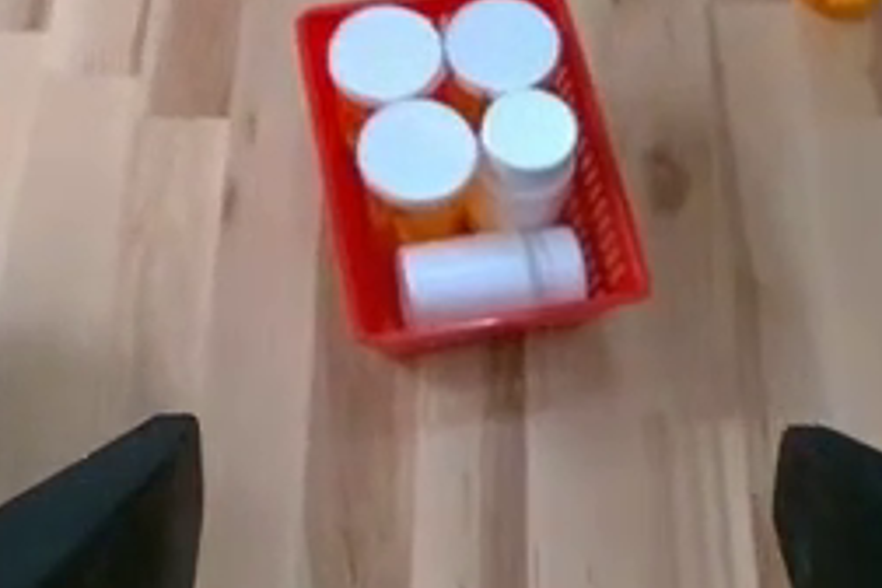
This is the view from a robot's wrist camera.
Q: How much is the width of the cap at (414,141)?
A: Just about 4.5 cm.
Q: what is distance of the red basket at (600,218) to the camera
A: 44.7 cm.
